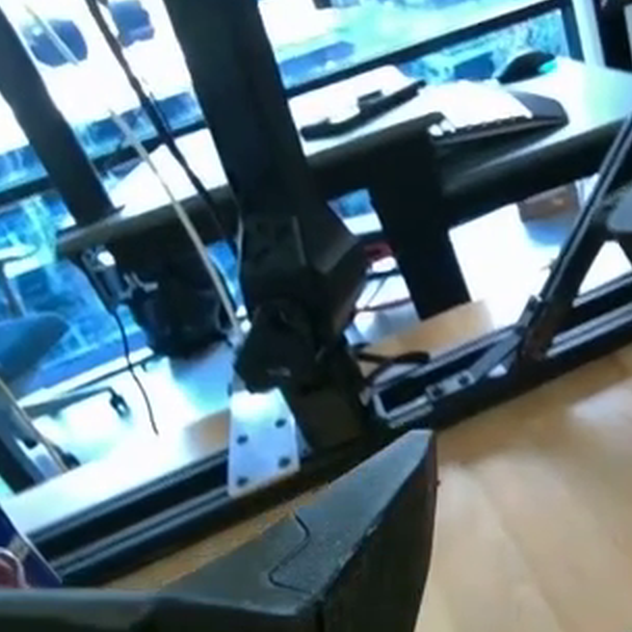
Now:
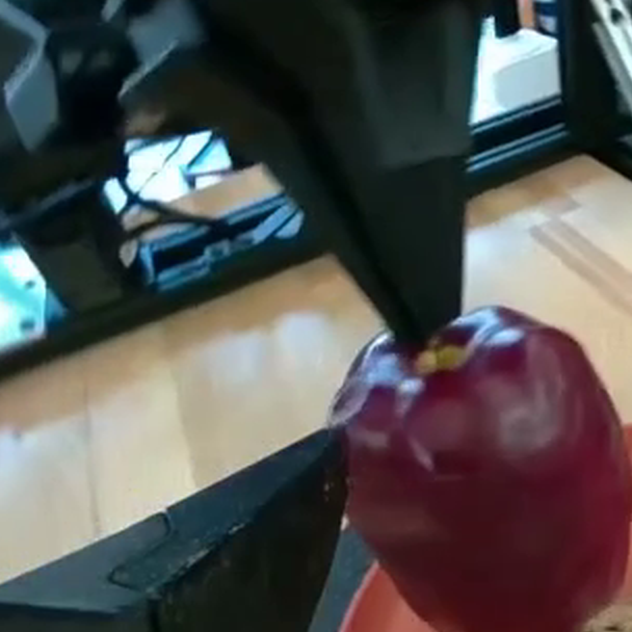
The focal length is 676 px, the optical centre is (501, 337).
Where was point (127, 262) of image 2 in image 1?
[365, 403]
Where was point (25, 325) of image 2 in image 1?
[283, 461]
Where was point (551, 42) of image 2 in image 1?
out of view
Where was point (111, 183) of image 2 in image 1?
[354, 337]
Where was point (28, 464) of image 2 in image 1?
hidden
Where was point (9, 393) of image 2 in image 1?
[270, 522]
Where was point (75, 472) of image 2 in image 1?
hidden
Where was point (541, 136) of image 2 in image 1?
out of view
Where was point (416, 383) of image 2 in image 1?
moved
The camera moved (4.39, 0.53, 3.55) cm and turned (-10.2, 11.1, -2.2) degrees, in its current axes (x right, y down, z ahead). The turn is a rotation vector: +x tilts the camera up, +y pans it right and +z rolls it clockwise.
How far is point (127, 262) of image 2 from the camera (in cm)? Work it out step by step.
Same point in image 1: (365, 403)
Lens distortion: small
Corrected for the turn = (365, 403) rotated by (10.2, -11.1, 2.2) degrees = (221, 274)
Disparity in x = 221 - 127 = 94 px
Pixels from centre = 221 - 501 = -280 px
Depth = (focal length * move right - pixels from centre * move ahead) / disparity = (676 * 4.39 - (-280) * 3.55) / 94 = (2967.64 - (-994)) / 94 = 3961.64 / 94 = 42.1 cm
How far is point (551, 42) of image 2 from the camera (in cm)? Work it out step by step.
Same point in image 1: out of view, so can't triangulate
Depth ~ 50.9 cm
